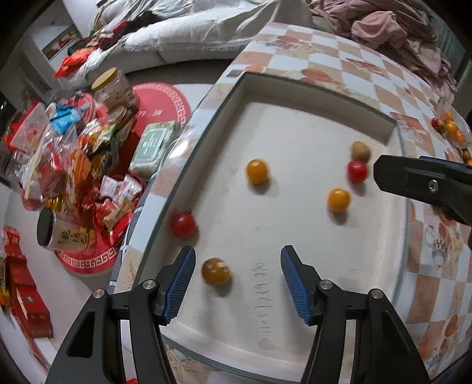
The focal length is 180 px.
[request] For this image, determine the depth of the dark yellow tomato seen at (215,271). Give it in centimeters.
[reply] Around 12.9 cm.
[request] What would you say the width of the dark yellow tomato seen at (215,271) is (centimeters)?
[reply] Around 2.2 cm.
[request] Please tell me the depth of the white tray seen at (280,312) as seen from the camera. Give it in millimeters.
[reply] Around 129 mm.
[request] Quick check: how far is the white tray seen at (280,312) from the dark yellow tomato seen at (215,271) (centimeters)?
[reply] Around 6.6 cm.
